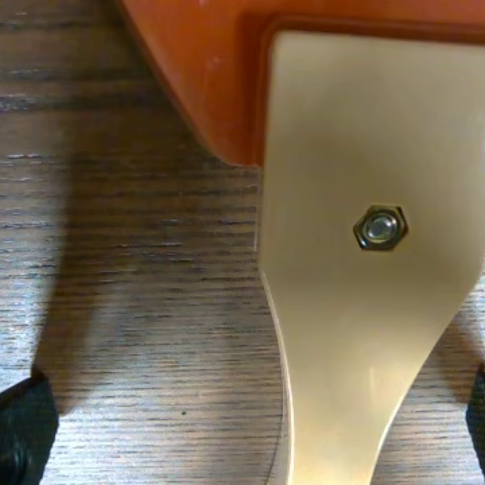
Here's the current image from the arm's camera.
> left or right to line up w/ the small hex bolt at <381, 227>?
Going by the photo, right.
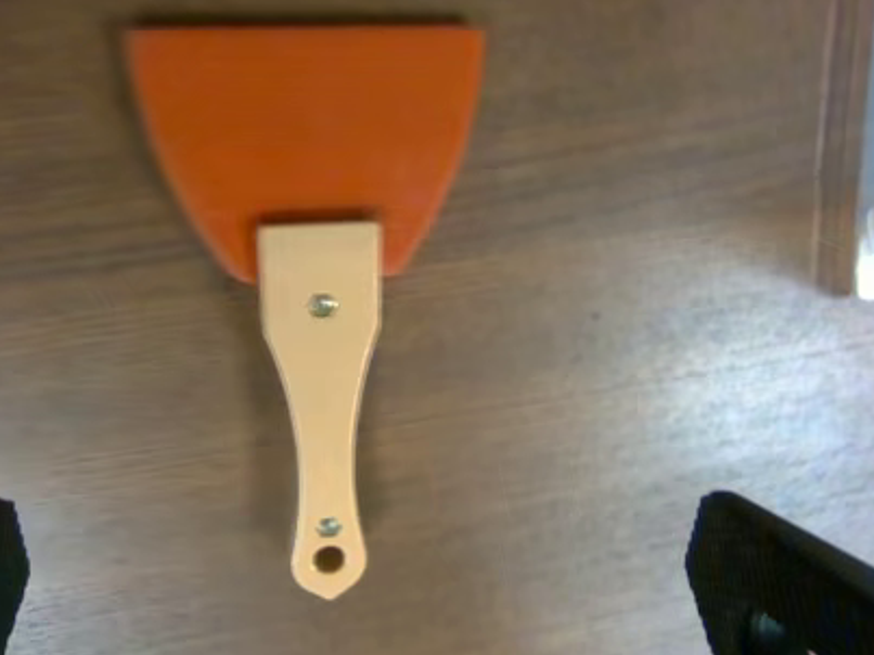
> left or right to line up w/ the handle at <319, 259>?
Going by the photo, left.
